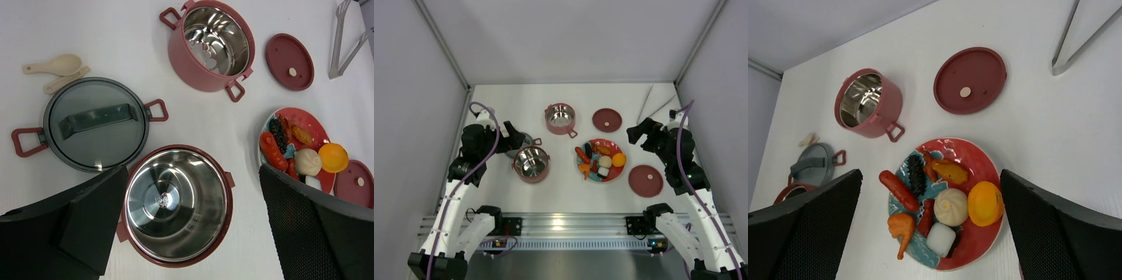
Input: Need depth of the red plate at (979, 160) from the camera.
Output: 37.3 cm.
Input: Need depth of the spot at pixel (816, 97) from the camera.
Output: 70.1 cm.
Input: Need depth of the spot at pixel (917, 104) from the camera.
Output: 49.8 cm.
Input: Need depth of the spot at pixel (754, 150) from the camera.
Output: 78.3 cm.
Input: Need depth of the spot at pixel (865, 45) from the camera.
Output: 65.8 cm.
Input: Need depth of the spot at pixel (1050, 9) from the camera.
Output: 41.5 cm.
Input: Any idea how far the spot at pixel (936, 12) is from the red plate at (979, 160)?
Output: 39.5 cm.
